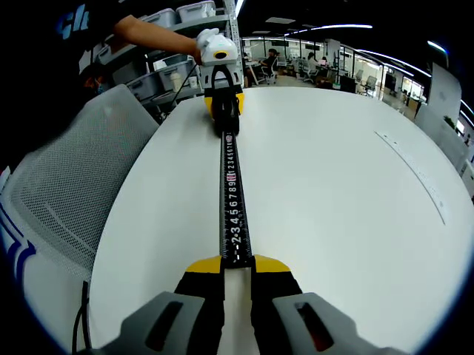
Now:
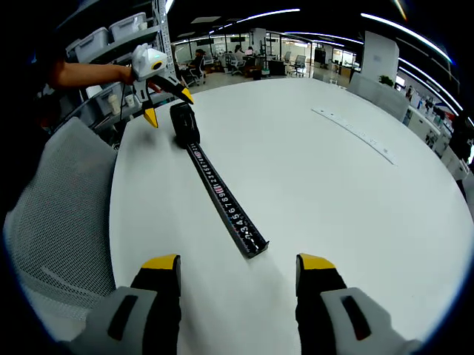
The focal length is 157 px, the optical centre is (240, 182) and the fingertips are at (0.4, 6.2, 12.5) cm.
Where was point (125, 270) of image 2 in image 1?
[113, 236]
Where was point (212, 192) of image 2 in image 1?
[222, 179]
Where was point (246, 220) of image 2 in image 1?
[243, 220]
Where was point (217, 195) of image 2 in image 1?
[226, 183]
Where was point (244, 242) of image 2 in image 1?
[226, 244]
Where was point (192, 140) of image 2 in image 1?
[230, 128]
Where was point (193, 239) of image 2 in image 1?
[182, 229]
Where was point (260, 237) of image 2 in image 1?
[248, 247]
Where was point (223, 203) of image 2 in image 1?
[228, 192]
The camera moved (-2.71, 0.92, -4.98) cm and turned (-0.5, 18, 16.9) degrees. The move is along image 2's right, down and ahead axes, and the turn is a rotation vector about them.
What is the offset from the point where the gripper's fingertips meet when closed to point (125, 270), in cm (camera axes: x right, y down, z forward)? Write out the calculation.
Match in image 1: (113, 236)
Lens distortion: too large to triangulate
Depth by eye ≈ 14.4 cm
Right of the camera ≈ -15.5 cm
Down from the camera ≈ 11.9 cm
From the fingertips = (right, down, depth) - fingertips = (-15.5, 11.9, 14.4) - (0.4, 6.2, 12.5) = (-15.9, 5.7, 1.9) cm
Would the fingertips close on that exact spot? no
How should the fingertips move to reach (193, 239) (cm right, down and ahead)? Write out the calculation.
Match in image 1: (182, 229)
Lens distortion: small
With the camera's turn undone = (182, 229) rotated by (0.5, -18, -16.9) degrees = (138, 261)
Shift in x = 138 - 193 = -55 px
Pixels from centre = 138 - 240 = -102 px
Depth = (focal length · move right - pixels from centre · move ahead) / shift = (157 · (-2.71) - (-102) · (-4.98)) / (-55) = (-425.47 - 507.96) / (-55) = -933.43 / (-55) = 17.0 cm
Right of the camera ≈ -5.4 cm
Down from the camera ≈ 6.7 cm
From the fingertips = (right, down, depth) - fingertips = (-5.4, 6.7, 17.0) - (0.4, 6.2, 12.5) = (-5.8, 0.5, 4.5) cm
Would the fingertips close on that exact spot? no
